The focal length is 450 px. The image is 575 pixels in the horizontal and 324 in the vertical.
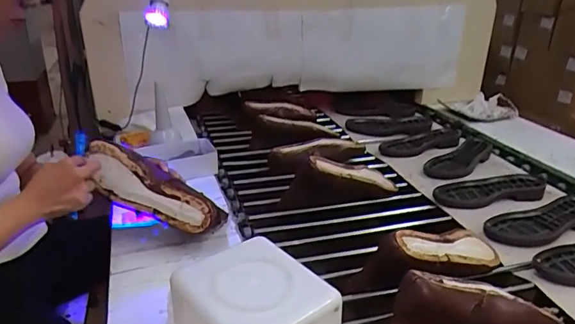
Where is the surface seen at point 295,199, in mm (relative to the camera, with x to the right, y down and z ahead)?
(18, 85, 1025)

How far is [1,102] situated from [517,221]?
1017 millimetres

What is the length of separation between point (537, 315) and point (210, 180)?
28.73 inches

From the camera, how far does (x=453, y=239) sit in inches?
31.40

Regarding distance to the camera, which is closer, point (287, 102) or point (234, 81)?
point (234, 81)

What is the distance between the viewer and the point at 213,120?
5.125 feet

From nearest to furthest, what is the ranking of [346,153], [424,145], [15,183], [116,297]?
[116,297]
[15,183]
[346,153]
[424,145]

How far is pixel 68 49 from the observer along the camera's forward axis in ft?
4.100

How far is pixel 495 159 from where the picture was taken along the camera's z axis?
1324 millimetres

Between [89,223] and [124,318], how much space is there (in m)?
0.472

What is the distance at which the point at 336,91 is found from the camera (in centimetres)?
170.2

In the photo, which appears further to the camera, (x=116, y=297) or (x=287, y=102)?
(x=287, y=102)

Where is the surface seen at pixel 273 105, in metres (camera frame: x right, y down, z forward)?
(-0.050, -0.203, 1.633)

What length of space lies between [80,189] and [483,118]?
140.4 centimetres

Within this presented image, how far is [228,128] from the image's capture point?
5.008ft

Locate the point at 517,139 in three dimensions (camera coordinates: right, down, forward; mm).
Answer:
(751, -72, 1470)

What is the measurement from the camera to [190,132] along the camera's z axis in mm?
1243

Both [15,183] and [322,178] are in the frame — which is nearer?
[15,183]

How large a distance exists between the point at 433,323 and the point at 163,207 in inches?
17.89

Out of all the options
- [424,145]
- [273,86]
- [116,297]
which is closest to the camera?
[116,297]

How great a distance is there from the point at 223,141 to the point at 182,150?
0.321m

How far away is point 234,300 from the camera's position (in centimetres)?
44.8

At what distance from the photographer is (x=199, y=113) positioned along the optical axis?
1641mm
